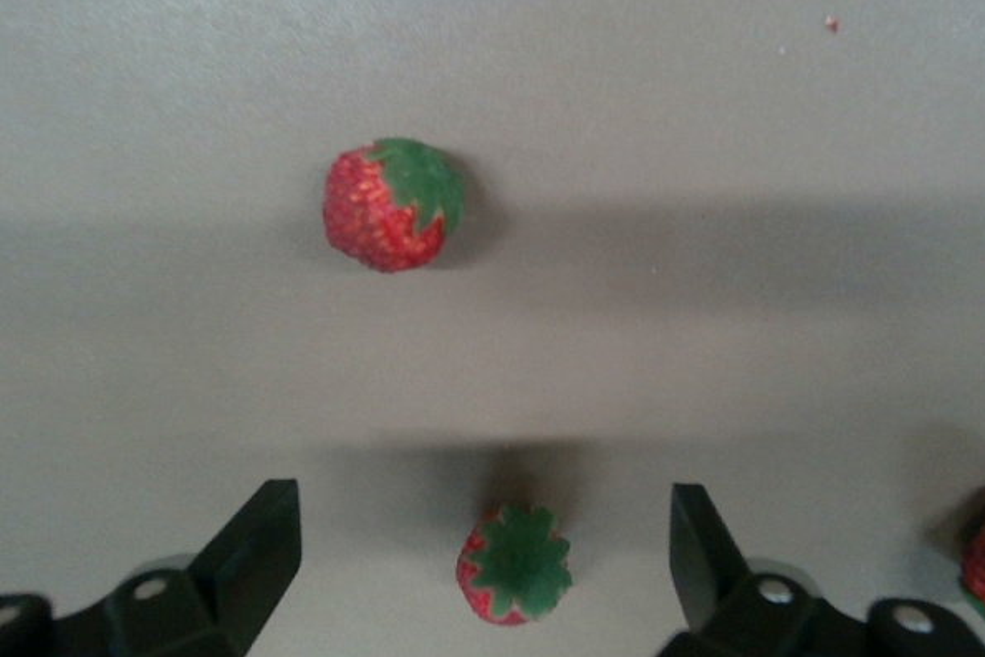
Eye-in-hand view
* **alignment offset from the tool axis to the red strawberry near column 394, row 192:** left by 2.1 cm, then up by 7.8 cm
